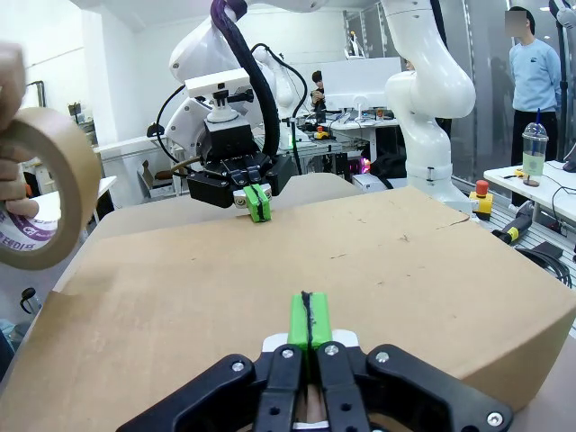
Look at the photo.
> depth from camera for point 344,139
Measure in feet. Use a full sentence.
Point 344,139 lies at roughly 8.0 ft from the camera.
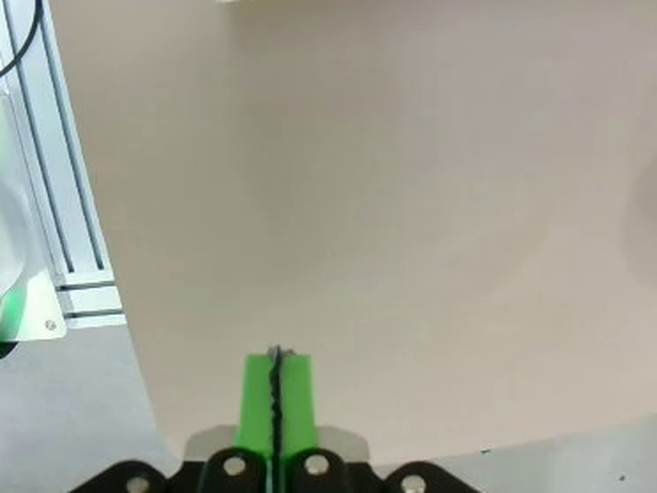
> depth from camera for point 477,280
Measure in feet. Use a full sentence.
Point 477,280 lies at roughly 1.3 ft from the camera.
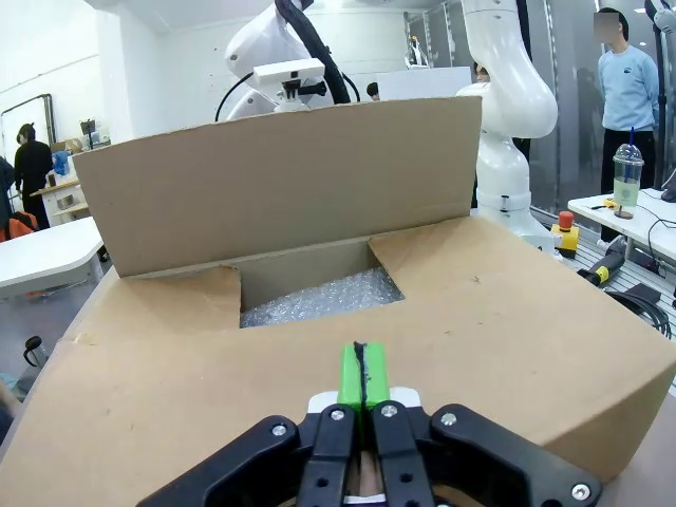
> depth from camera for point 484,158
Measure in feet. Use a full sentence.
Point 484,158 lies at roughly 2.3 ft from the camera.
